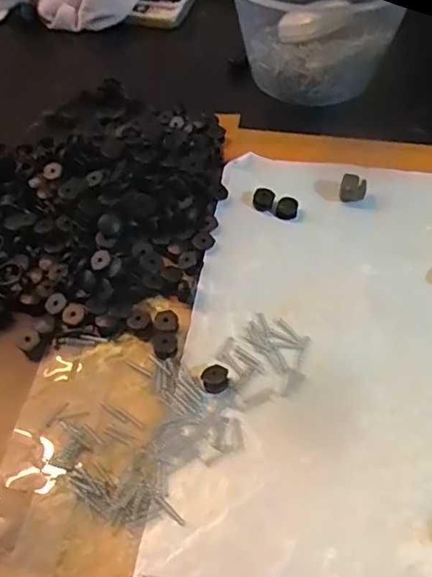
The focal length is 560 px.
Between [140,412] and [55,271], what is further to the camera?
[55,271]

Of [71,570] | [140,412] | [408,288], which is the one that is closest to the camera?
[71,570]

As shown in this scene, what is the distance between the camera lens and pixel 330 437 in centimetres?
27.2

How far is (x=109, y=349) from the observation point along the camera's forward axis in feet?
1.01

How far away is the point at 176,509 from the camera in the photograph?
0.835 feet

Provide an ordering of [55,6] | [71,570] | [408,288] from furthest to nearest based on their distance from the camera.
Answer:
1. [55,6]
2. [408,288]
3. [71,570]

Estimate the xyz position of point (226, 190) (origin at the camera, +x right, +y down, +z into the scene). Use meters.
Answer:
(0.007, -0.064, 0.365)

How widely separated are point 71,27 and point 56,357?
1.125 ft

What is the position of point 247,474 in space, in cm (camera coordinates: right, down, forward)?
(1.5, 8.8, 26.3)

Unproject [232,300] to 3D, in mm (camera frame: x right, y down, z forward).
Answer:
(10, 7, 321)

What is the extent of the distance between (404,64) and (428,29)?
2.7 centimetres

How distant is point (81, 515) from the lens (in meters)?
0.26

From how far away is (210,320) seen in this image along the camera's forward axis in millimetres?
314

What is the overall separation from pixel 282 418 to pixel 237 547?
2.53 inches

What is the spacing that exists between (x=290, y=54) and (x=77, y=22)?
0.688ft

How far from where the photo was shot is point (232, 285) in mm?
327

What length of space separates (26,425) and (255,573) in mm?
133

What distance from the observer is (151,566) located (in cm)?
24.2

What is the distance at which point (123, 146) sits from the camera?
1.239ft

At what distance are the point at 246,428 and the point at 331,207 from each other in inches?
6.39

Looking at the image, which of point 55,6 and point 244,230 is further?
point 55,6

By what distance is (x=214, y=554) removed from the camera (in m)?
0.24

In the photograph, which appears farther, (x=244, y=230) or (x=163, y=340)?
(x=244, y=230)
